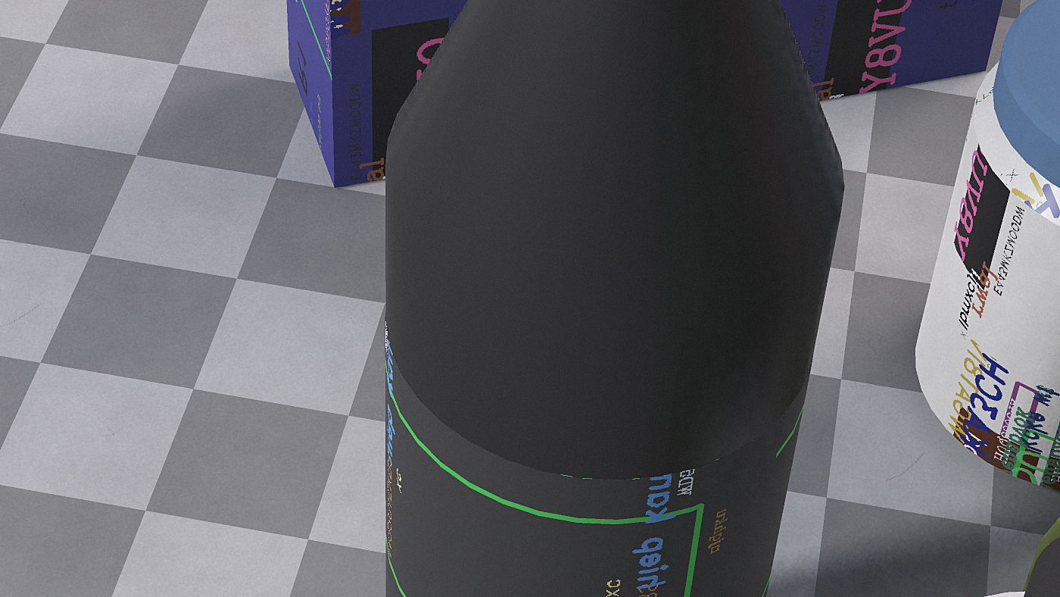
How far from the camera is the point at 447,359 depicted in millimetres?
371

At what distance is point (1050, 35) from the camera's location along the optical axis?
1.730 feet

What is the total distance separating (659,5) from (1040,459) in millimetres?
267

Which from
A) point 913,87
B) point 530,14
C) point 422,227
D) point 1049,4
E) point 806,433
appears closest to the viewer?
point 530,14

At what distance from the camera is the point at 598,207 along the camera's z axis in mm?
342

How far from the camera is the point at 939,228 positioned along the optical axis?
639 millimetres

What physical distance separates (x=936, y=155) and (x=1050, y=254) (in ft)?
0.48

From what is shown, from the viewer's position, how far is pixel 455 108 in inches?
13.87

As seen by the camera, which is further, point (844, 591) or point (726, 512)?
point (844, 591)

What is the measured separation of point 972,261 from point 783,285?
19.8cm

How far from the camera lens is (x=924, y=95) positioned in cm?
67.9

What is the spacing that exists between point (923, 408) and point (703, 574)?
20.3 cm

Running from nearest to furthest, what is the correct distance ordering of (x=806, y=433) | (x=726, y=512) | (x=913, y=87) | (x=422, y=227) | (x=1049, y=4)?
1. (x=422, y=227)
2. (x=726, y=512)
3. (x=1049, y=4)
4. (x=806, y=433)
5. (x=913, y=87)

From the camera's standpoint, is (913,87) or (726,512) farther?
(913,87)

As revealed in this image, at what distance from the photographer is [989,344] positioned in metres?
0.55

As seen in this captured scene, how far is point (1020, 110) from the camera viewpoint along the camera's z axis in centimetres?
51.2

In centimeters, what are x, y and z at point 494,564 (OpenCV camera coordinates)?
(-0.6, 4.7, 39.9)

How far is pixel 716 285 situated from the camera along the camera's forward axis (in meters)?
0.35

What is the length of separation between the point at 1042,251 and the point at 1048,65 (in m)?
0.04

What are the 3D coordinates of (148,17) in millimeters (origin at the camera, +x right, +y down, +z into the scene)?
(-116, -85, 689)

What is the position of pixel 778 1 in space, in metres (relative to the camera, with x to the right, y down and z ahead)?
(0.039, -0.046, 0.352)

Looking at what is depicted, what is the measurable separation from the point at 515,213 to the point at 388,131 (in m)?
0.29

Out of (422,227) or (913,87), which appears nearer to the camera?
(422,227)
